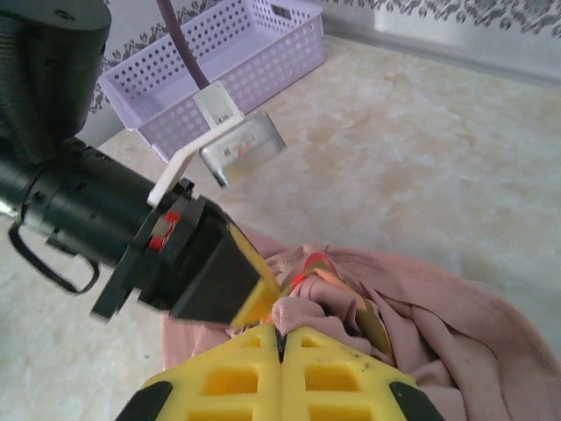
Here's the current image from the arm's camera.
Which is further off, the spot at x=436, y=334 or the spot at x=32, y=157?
I'd go with the spot at x=436, y=334.
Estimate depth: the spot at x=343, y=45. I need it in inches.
Approximately 23.2 in.
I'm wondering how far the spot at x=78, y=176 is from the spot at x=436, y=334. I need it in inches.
Somewhere around 9.8 in.
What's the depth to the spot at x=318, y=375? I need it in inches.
Somewhere near 2.8 in.
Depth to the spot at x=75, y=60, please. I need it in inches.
Around 5.4 in.
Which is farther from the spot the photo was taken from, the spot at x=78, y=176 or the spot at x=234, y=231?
The spot at x=234, y=231 is more distant.
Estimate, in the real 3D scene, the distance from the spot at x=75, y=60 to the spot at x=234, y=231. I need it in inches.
Best guess: 4.6 in.
